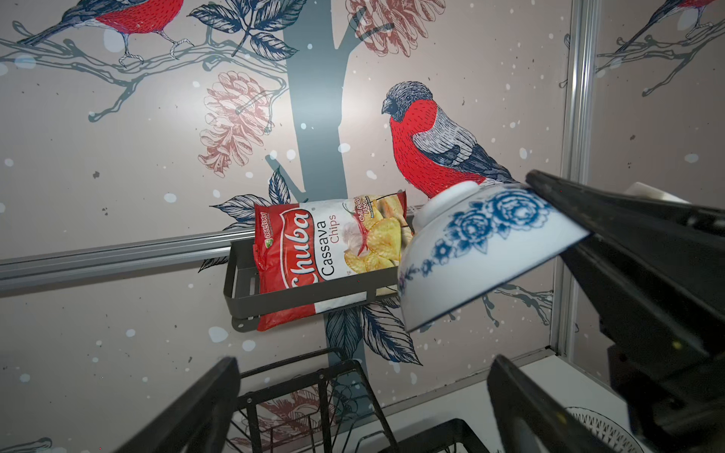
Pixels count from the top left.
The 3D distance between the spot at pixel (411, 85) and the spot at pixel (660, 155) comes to 50.6 cm.
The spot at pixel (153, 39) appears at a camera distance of 39.5 cm.
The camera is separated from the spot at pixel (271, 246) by 38.6 cm.
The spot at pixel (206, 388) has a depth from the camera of 7.7 cm.
